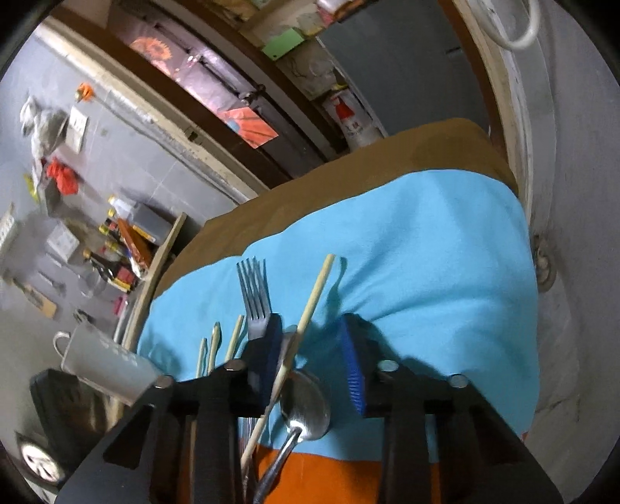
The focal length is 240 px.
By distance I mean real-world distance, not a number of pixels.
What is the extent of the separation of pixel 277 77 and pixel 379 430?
1.692 meters

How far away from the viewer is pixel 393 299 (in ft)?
0.323

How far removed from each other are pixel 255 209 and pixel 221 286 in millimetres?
87

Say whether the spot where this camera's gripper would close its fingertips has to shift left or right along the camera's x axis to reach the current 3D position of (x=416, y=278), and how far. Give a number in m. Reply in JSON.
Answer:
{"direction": "right", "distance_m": 0.045}

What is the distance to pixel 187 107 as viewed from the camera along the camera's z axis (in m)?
0.477

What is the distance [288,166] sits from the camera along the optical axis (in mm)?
1311

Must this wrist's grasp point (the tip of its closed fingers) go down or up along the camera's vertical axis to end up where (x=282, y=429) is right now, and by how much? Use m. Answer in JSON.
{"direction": "down", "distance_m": 0.061}

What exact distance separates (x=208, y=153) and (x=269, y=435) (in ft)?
1.977

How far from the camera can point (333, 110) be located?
1441 mm

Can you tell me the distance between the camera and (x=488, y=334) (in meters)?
0.072

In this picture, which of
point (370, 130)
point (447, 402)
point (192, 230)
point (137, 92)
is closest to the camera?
point (447, 402)

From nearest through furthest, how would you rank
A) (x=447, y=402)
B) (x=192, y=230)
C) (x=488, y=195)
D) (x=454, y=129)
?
(x=447, y=402) → (x=488, y=195) → (x=454, y=129) → (x=192, y=230)

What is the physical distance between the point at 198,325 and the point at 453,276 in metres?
0.220

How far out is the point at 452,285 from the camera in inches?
3.32

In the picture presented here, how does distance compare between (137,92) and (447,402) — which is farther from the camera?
(137,92)

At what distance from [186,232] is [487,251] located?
2.774 ft

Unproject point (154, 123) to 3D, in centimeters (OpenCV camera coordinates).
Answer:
(-38.5, -33.9, 43.0)

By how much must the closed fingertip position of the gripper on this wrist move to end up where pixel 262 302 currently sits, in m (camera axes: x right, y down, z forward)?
(-0.032, -0.006, 0.032)

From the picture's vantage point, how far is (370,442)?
8.0 centimetres

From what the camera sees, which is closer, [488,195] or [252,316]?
[488,195]

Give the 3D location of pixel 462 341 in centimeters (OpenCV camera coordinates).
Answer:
(6.2, 3.3, 7.6)

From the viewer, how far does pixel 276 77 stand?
120.0cm

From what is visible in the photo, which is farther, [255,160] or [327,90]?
[327,90]

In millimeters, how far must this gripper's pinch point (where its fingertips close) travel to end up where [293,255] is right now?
44

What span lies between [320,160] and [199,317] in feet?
3.951

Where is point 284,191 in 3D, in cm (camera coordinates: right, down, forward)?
(-2.2, -6.3, 21.8)

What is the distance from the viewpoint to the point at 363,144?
4.307 feet
